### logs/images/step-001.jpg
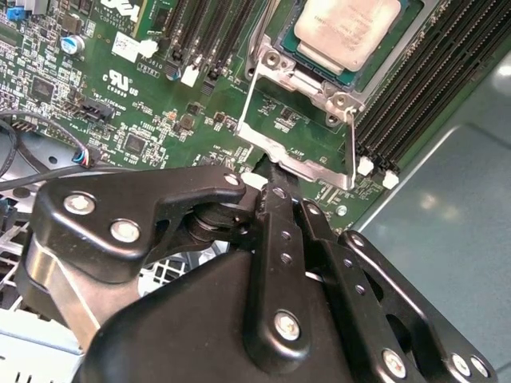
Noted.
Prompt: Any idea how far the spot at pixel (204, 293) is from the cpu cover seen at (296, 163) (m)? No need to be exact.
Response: Roughly 0.09m.

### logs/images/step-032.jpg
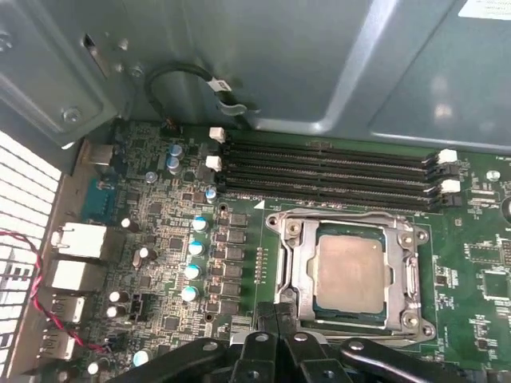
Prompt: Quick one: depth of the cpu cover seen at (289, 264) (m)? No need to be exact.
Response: Roughly 0.19m from the viewpoint.

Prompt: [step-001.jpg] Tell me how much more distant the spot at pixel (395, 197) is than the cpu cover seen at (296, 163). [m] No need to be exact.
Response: The spot at pixel (395, 197) is 0.06m farther back.

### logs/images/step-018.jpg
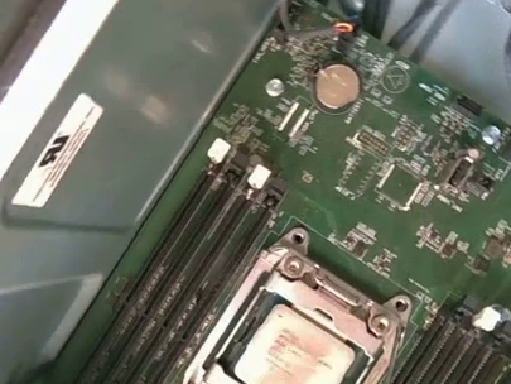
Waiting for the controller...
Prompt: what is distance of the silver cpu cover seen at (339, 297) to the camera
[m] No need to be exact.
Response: The depth is 0.22m.

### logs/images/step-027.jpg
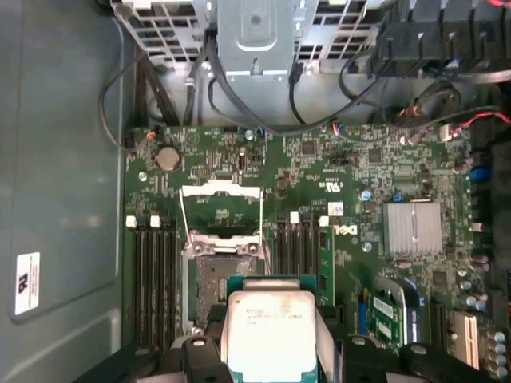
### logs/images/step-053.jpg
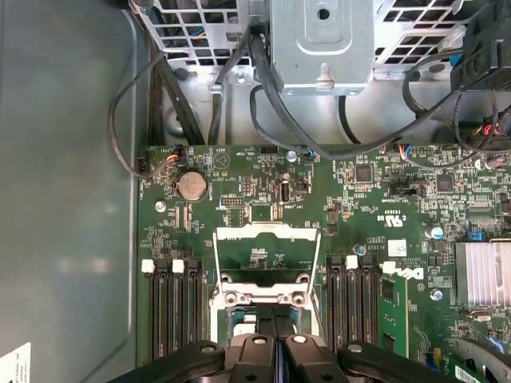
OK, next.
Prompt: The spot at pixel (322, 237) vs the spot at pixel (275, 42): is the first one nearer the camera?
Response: no

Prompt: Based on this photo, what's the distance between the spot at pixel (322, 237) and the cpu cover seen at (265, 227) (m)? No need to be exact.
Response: It comes to 0.04m.

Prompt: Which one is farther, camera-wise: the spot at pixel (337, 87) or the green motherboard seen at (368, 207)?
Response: The green motherboard seen at (368, 207).

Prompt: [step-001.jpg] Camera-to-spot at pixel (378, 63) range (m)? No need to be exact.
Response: 0.18m from the camera.

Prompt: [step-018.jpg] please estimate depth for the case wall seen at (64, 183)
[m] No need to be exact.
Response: Roughly 0.13m from the viewpoint.

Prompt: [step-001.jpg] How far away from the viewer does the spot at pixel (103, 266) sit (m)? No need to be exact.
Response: Approximately 0.06m.

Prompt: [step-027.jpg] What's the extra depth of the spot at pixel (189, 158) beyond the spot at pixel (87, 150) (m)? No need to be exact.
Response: Close to 0.05m.

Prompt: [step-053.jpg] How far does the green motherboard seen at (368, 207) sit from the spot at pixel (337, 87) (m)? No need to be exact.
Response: Best guess: 0.11m.

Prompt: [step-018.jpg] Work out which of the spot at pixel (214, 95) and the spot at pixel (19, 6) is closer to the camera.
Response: The spot at pixel (19, 6).

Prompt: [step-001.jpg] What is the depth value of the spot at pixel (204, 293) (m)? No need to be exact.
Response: It's about 0.07m away.

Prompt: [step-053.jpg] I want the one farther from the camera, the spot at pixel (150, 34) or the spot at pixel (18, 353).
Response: The spot at pixel (150, 34), it's more distant.

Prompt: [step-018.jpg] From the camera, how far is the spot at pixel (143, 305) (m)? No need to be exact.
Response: It's 0.22m away.

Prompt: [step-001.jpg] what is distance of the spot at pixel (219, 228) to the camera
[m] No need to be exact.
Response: I'd estimate 0.11m.

